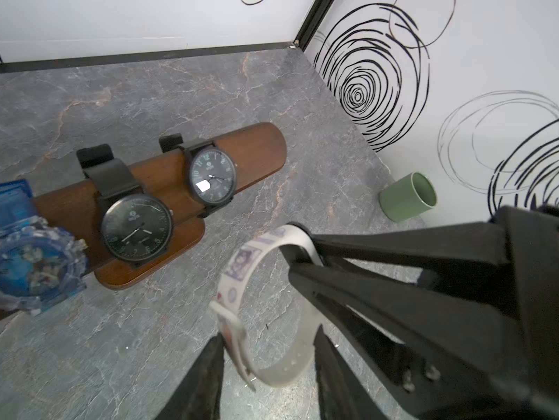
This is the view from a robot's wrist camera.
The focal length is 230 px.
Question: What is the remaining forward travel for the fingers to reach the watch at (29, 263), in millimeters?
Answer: 25 mm.

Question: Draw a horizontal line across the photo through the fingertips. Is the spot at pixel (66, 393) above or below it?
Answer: Below.

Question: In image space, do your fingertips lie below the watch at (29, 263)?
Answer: Yes.

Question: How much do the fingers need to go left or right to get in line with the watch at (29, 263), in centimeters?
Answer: 11.2 cm left.

